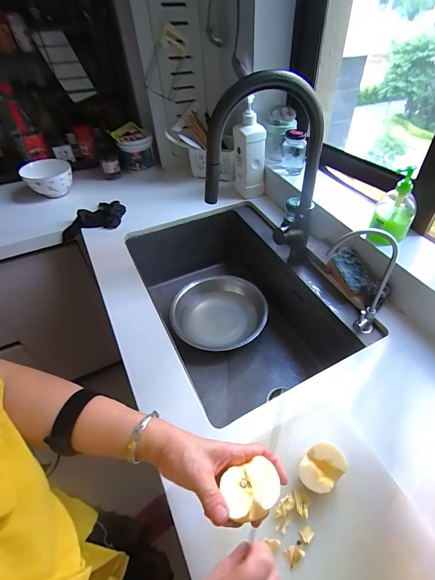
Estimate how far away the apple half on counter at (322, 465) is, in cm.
43.1
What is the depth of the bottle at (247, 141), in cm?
94.1
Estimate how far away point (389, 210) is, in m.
0.626
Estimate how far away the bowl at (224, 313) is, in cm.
90.8
